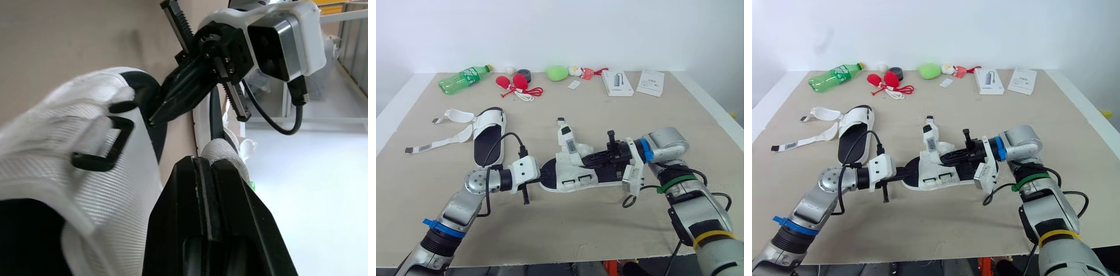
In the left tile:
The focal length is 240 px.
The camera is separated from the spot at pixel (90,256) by 85mm.
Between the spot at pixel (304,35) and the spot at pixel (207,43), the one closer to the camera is the spot at pixel (304,35).
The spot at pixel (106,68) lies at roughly 162mm from the camera.
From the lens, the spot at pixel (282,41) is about 149mm away.
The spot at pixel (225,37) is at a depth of 181mm.
